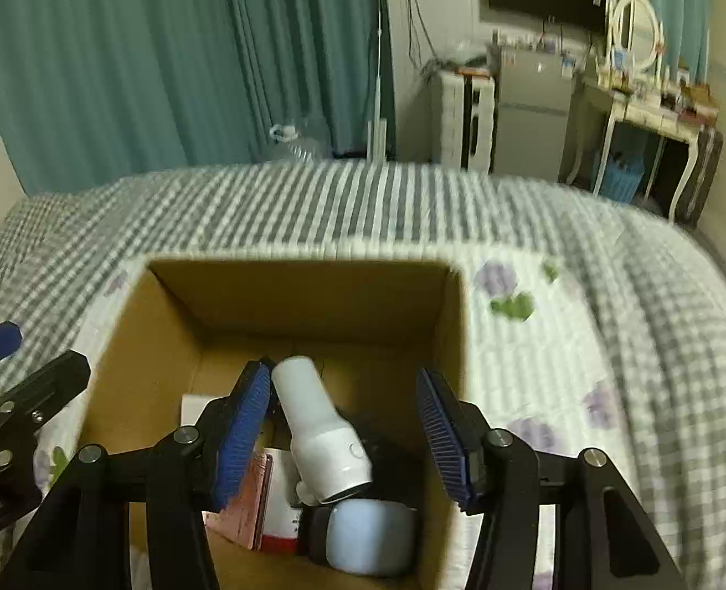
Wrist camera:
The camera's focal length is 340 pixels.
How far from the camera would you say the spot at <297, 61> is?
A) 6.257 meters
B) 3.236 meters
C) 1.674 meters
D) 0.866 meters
C) 1.674 meters
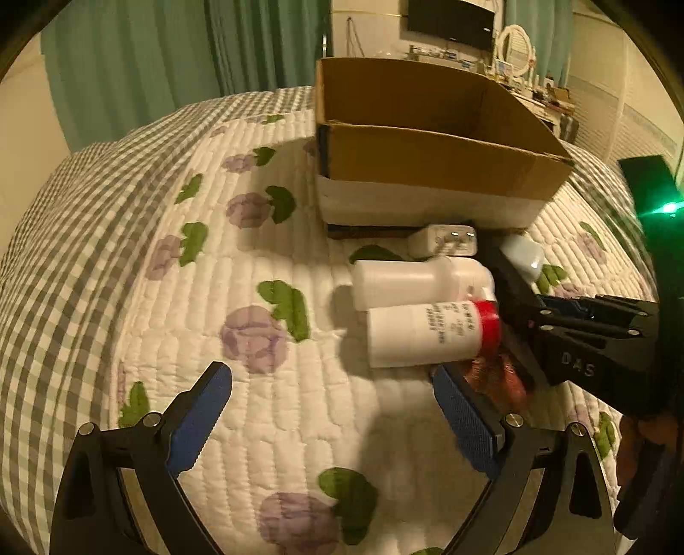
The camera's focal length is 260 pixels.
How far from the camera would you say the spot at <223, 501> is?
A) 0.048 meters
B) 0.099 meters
B) 0.099 meters
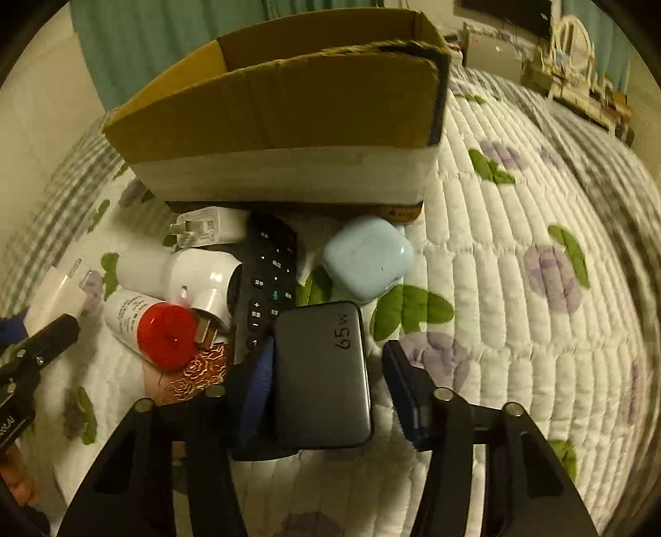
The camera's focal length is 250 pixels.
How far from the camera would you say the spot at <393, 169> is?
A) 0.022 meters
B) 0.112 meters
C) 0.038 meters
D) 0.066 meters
B) 0.112 meters
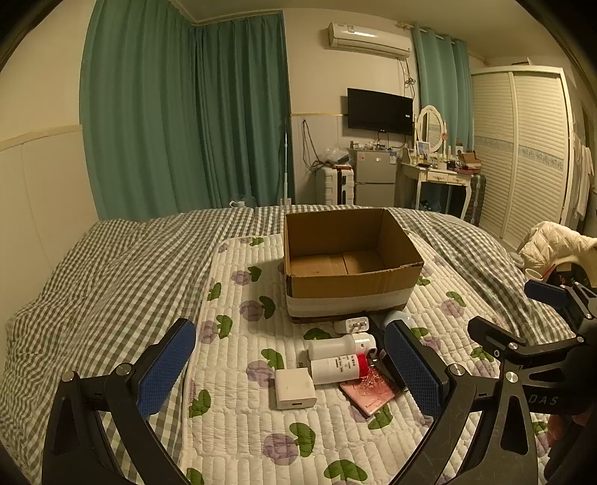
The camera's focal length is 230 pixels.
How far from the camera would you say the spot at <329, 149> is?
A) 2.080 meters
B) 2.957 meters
A) 2.080 meters
